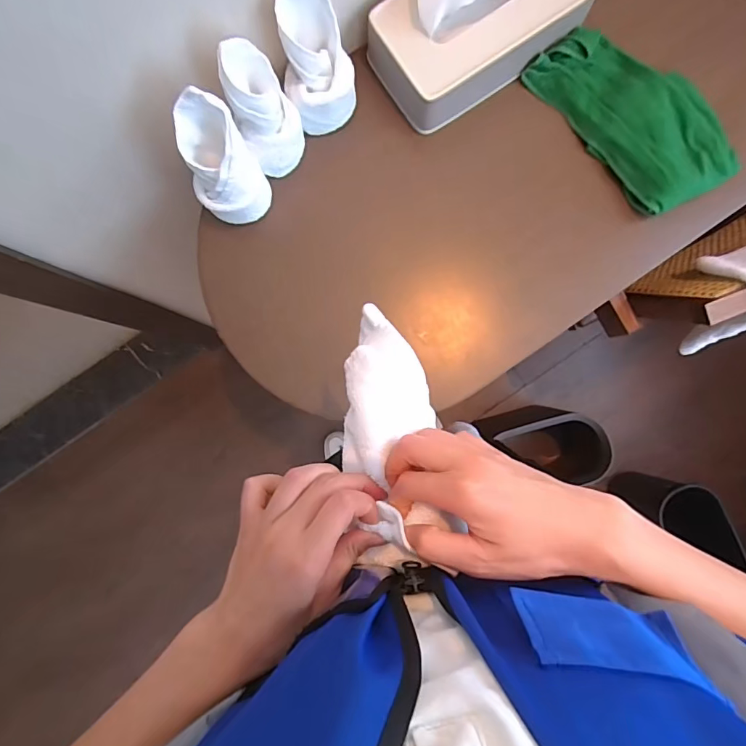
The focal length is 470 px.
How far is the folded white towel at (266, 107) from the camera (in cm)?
53.0
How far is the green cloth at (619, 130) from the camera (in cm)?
59.5
